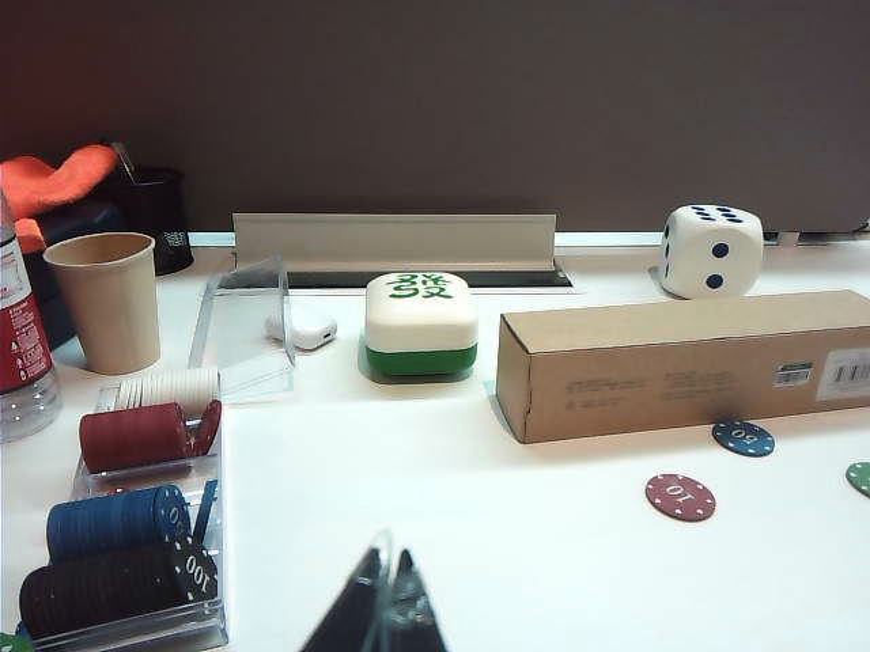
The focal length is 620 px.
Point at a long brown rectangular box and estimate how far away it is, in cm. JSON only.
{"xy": [687, 364], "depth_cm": 40.6}
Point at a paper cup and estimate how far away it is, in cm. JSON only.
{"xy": [108, 300], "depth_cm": 45.0}
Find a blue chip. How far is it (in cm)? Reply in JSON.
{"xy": [744, 438], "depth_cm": 41.3}
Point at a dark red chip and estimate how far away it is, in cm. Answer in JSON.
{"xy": [680, 496], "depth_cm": 36.0}
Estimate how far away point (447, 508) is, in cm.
34.9
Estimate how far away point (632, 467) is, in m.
0.385
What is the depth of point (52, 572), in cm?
25.4
